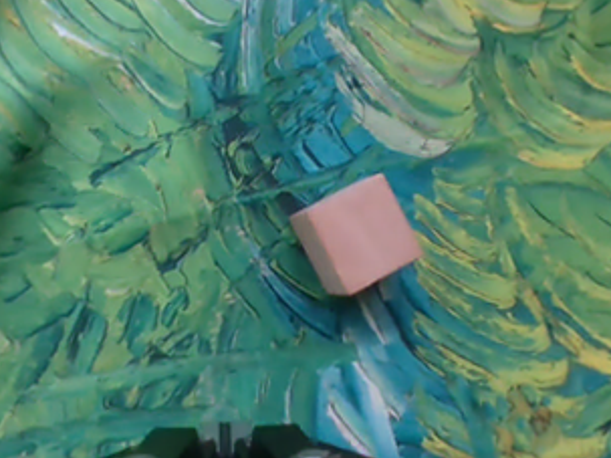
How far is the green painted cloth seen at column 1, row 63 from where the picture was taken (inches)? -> ~12.2 in
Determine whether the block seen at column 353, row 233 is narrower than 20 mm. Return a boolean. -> False
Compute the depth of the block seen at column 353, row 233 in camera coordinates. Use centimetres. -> ~29.6 cm
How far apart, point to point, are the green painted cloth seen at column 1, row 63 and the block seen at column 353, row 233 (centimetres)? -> ~13.2 cm
